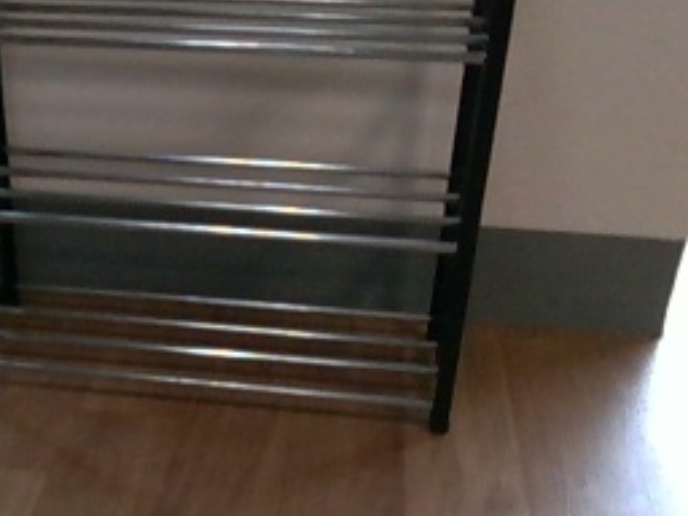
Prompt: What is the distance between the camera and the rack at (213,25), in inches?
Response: 46.1 inches

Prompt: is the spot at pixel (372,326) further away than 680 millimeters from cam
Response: yes

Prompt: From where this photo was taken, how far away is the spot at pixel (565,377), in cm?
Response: 118.2 centimeters

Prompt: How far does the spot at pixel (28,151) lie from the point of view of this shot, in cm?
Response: 123.5 centimeters

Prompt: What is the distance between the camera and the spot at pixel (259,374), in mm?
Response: 1139 millimeters

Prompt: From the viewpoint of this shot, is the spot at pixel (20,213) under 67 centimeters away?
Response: no

